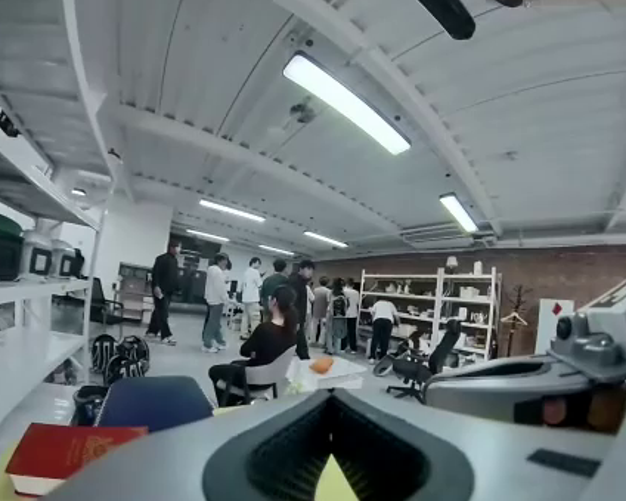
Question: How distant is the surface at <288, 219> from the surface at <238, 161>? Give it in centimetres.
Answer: 247.2 centimetres

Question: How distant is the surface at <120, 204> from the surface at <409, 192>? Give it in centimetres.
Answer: 578.9 centimetres

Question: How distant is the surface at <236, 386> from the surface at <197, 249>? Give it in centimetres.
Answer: 474.1 centimetres

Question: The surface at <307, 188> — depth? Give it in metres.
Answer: 3.318 metres

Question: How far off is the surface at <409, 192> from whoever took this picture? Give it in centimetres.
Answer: 324.5 centimetres

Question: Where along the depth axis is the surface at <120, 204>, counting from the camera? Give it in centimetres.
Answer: 412.1 centimetres

